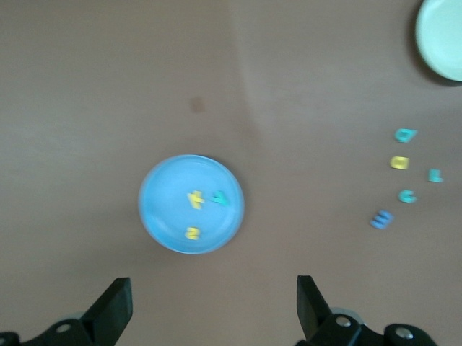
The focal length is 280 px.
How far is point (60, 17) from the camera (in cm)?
52.8
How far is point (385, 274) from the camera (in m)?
0.585
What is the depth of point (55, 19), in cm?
52.8
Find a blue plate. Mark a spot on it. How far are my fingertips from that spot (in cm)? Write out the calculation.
Where the fingertips would meet: pixel (215, 281), depth ~ 16.4 cm
Blue plate: pixel (191, 198), depth ~ 56.3 cm
Ahead = object depth - fingertip depth = 56.3 - 16.4 = 39.9 cm
Right of the fingertips ~ -7.3 cm
Down from the fingertips ~ -1.7 cm
Distance = sqrt(ahead**2 + right**2 + down**2) = sqrt(39.9**2 + (-7.3)**2 + (-1.7)**2) = 40.6 cm
